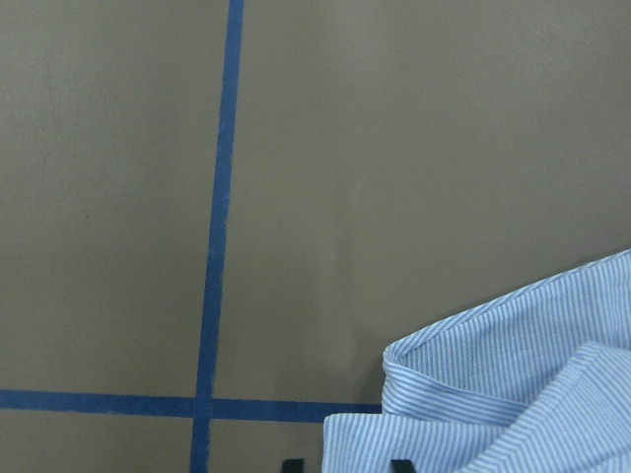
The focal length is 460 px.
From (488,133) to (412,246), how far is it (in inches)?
3.10

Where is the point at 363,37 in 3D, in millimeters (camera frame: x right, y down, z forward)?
(29, -124, 282)

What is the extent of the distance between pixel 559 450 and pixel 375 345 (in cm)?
9.3

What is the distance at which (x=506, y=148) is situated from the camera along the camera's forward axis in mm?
255

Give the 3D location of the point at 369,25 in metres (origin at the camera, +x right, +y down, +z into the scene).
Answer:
(0.033, -0.133, 0.284)

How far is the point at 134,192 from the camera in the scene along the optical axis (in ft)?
0.88

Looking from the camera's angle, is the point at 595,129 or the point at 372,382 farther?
the point at 595,129

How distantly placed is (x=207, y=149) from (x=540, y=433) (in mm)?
226

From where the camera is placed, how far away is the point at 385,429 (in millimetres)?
205

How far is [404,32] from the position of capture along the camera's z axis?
28.1 centimetres

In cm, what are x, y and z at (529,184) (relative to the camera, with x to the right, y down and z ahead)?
(11.6, -3.0, 25.0)

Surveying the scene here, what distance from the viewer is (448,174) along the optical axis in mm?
254

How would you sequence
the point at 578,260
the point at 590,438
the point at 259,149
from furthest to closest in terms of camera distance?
the point at 259,149 > the point at 578,260 > the point at 590,438

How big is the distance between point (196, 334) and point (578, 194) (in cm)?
21.8

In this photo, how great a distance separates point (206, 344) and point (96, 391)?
0.209 feet

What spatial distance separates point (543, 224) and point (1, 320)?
30.3 cm

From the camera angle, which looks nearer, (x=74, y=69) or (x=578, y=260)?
(x=578, y=260)

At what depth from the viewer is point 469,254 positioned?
24.3 centimetres

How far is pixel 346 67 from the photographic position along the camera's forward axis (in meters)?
0.28

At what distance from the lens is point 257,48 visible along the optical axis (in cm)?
28.6

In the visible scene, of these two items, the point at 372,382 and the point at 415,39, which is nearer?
the point at 372,382

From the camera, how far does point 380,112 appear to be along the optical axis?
0.27 meters

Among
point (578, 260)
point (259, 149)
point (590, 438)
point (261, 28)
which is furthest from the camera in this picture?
point (261, 28)
